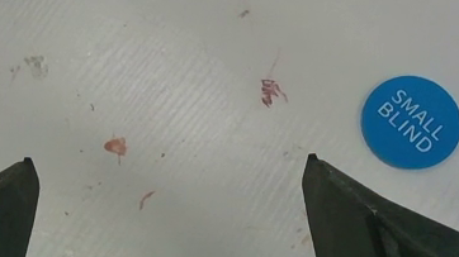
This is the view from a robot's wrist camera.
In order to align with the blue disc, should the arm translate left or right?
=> Right
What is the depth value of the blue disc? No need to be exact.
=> 262 mm
